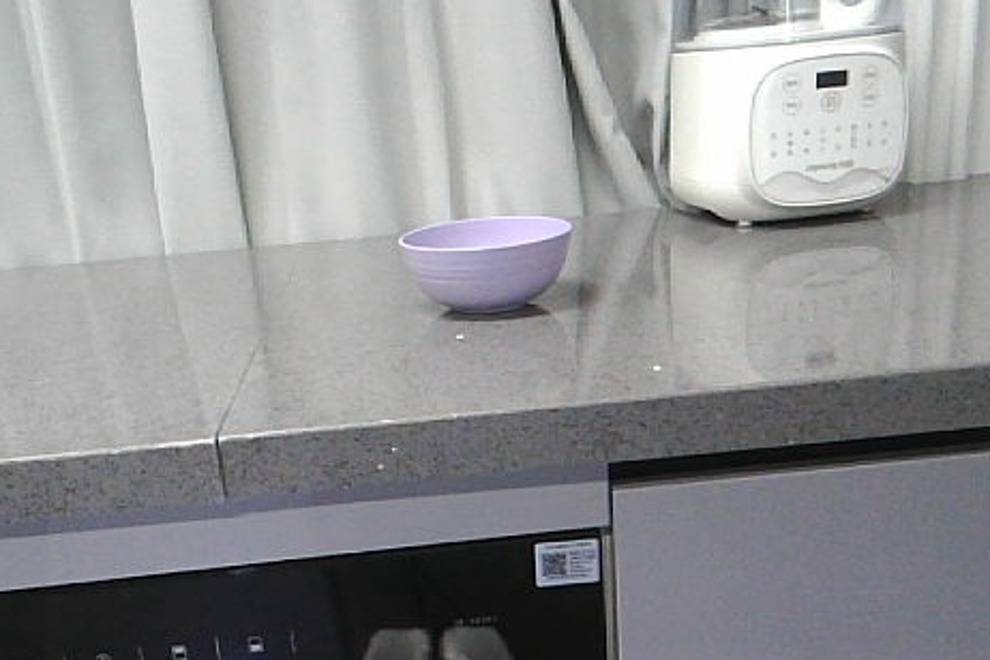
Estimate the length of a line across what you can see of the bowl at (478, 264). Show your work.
Actual size ≈ 11.6 cm
Endpoints: (408, 264), (562, 264)
Size in the image = 562 - 408 = 154 px
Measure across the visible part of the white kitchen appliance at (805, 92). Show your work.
Actual size ≈ 22.0 cm
Endpoints: (671, 92), (905, 92)
Size in the image = 905 - 671 = 234 px
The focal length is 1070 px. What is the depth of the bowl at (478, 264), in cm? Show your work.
Distance = focal length * actual size / size in the image = 1070 * 11.6 / 154 = 80.6 cm
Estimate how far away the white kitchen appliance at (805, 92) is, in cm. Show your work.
Distance = focal length * actual size / size in the image = 1070 * 22.0 / 234 = 100.6 cm
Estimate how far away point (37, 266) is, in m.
1.226
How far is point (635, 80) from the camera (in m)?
1.217
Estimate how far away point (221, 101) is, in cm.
116.1
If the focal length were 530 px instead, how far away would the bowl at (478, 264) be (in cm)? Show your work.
Distance = focal length * actual size / size in the image = 530 * 11.6 / 154 = 39.9 cm
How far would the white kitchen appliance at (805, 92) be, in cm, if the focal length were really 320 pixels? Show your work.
Distance = focal length * actual size / size in the image = 320 * 22.0 / 234 = 30.1 cm
